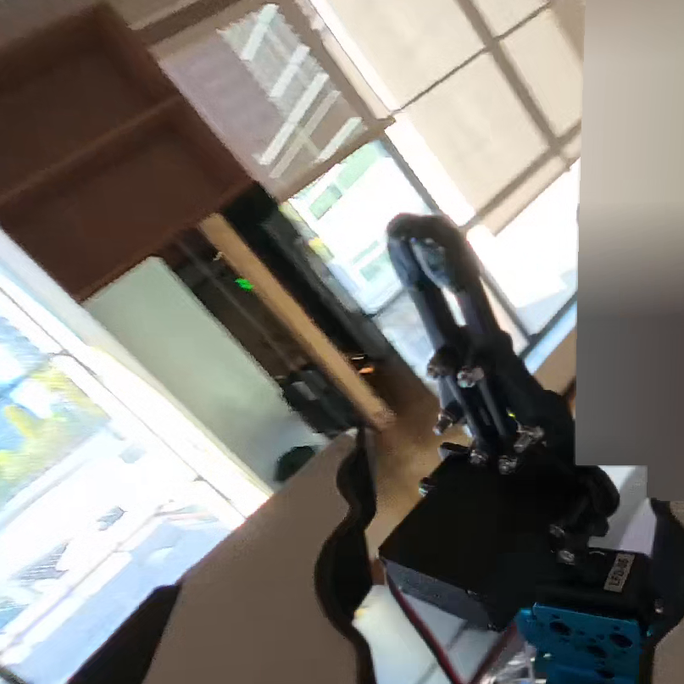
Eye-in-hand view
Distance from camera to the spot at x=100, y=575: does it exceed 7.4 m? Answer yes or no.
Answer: No.
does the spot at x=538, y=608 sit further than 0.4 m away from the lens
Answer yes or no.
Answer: No.
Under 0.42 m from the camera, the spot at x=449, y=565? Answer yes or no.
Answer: Yes.
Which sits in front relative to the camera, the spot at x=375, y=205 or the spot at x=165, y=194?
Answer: The nearer one is the spot at x=165, y=194.
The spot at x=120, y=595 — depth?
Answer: 3.39 m from the camera.
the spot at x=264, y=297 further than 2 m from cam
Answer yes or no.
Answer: Yes.
